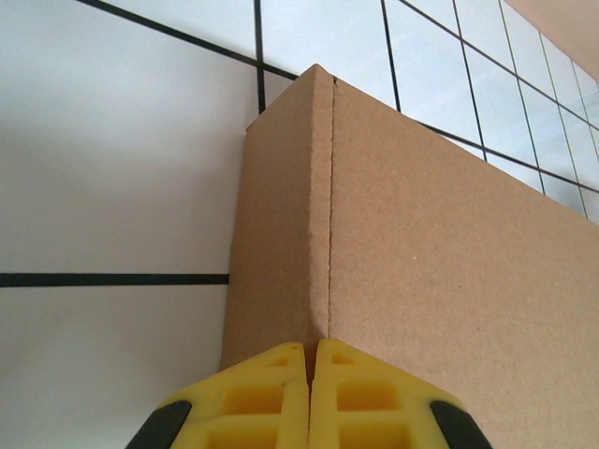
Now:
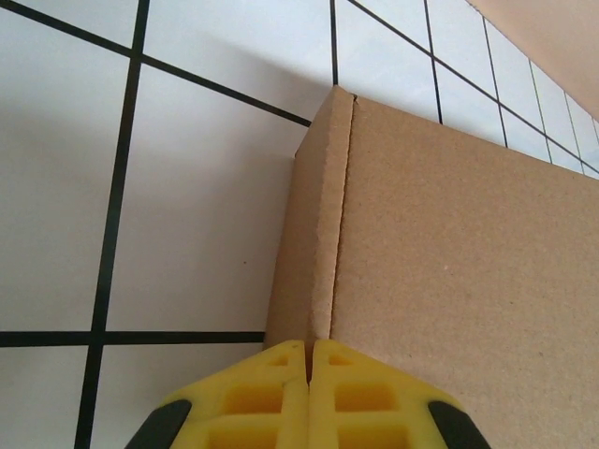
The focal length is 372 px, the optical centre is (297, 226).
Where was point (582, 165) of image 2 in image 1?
[560, 109]
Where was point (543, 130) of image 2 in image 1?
[514, 70]
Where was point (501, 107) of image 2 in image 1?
[464, 44]
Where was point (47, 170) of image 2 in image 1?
out of view
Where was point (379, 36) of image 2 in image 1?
out of view
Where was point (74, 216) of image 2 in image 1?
out of view
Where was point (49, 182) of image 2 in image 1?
out of view
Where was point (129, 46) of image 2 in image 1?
out of view
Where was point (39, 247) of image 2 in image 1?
out of view
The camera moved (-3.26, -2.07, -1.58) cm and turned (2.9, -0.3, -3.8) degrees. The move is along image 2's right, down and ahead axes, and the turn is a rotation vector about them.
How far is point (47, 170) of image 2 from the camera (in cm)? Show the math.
Match in image 1: out of view, so can't triangulate
Depth by eye: about 11.1 cm
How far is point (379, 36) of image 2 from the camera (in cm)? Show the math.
Match in image 1: out of view, so can't triangulate
Depth by eye: about 23.7 cm
